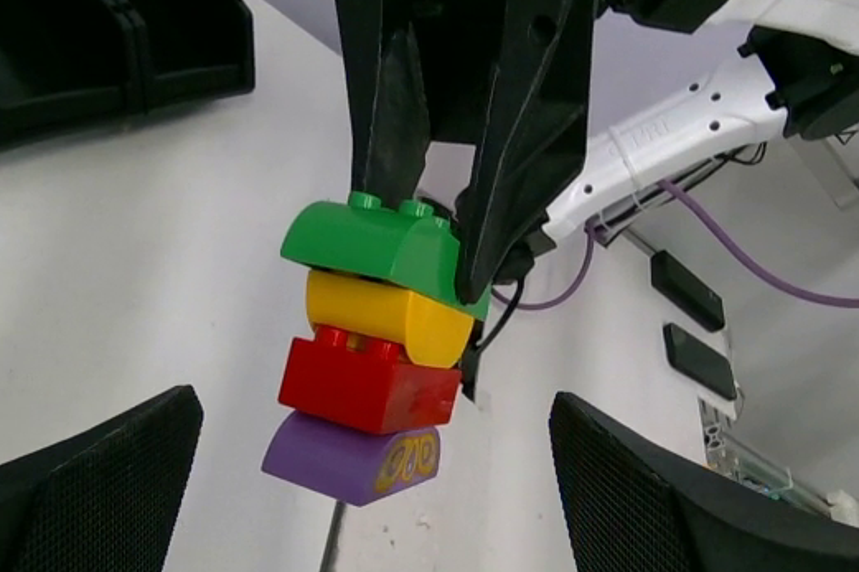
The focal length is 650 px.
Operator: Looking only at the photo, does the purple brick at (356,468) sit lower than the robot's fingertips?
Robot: Yes.
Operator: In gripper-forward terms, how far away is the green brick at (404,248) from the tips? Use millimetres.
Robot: 38 mm along the approach axis.
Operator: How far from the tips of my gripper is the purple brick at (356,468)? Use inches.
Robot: Estimated at 1.0 in.
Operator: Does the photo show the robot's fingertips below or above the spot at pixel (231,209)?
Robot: The robot's fingertips appear below the spot at pixel (231,209) in the photo.
